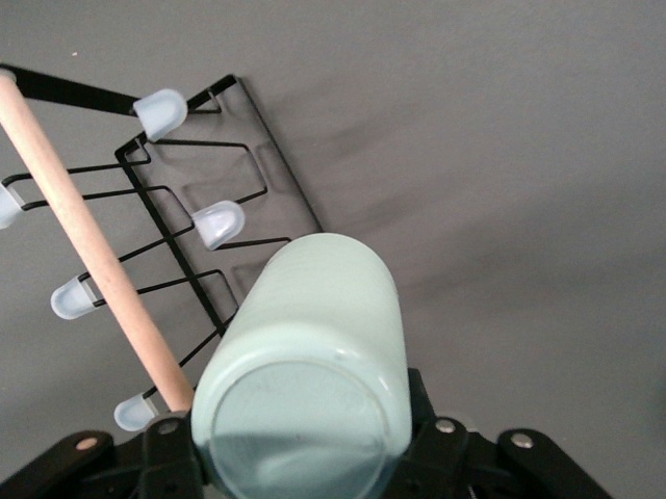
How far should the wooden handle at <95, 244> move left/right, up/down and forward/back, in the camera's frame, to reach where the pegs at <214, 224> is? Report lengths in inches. right 2.0 inches, up 0.4 inches, forward 0.6 inches
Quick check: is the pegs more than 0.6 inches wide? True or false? true
